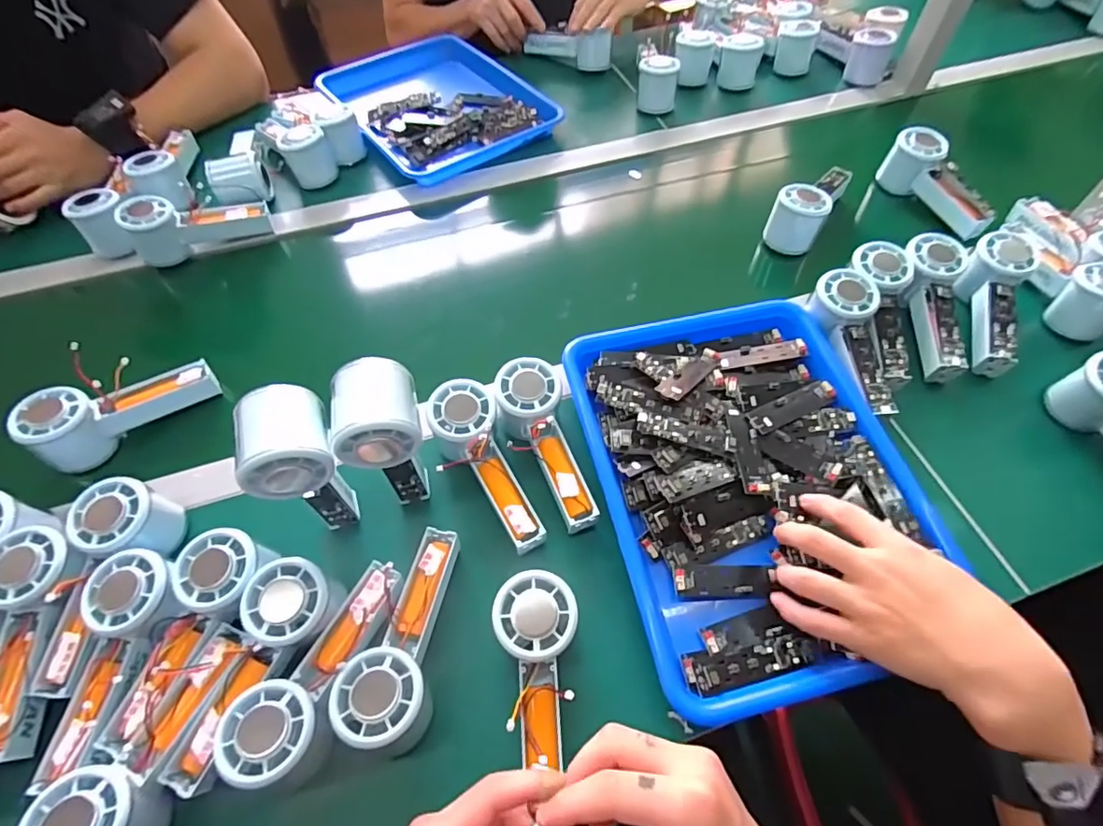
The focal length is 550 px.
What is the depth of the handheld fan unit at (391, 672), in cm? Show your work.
Edge pixels: (428, 527), (392, 756)
Real size ~ 16.9 cm
Size in the image = sqrt((428 - 392)**2 + (756 - 527)**2) = 232 px
Depth = focal length * real size / size in the image = 550 * 16.9 / 232 = 40.1 cm
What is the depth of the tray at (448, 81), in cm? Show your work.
Edge pixels: (316, 79), (562, 118)
Real size ~ 37.2 cm
Size in the image = sqrt((562 - 316)**2 + (118 - 79)**2) = 249 px
Depth = focal length * real size / size in the image = 550 * 37.2 / 249 = 82.2 cm
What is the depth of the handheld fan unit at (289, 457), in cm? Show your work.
Edge pixels: (241, 397), (356, 522)
Real size ~ 12.7 cm
Size in the image = sqrt((356 - 241)**2 + (522 - 397)**2) = 170 px
Depth = focal length * real size / size in the image = 550 * 12.7 / 170 = 41.1 cm
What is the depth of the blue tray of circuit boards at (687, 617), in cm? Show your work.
Edge pixels: (716, 310), (832, 694)
Real size ~ 33.8 cm
Size in the image = sqrt((832 - 716)**2 + (694 - 310)**2) = 401 px
Depth = focal length * real size / size in the image = 550 * 33.8 / 401 = 46.4 cm
